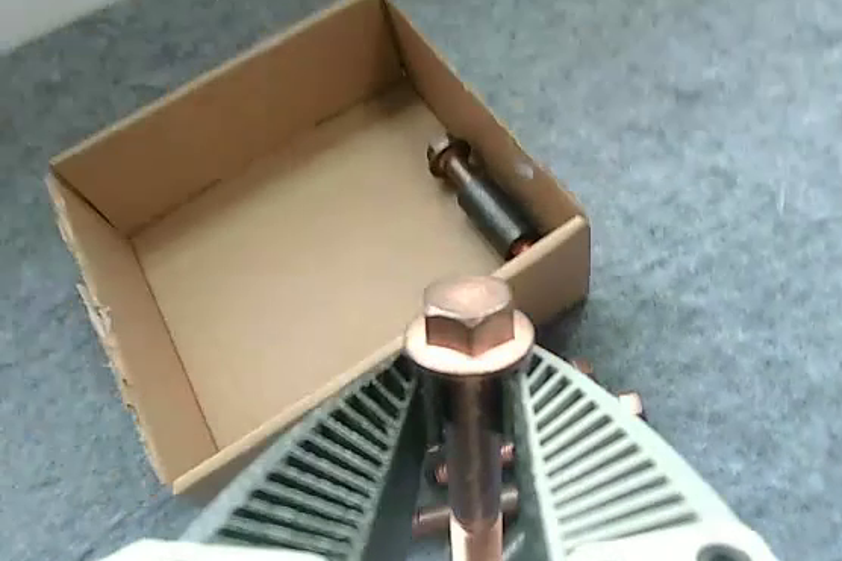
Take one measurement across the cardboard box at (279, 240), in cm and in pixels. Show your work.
Physical size ≈ 15.8 cm
Edge pixels: (97, 330), (506, 129)
Size in pixels = √((506 − 97)² + (330 − 129)²) = 456 px
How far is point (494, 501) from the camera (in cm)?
12.2
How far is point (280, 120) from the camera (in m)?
0.31
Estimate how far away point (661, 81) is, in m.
0.31
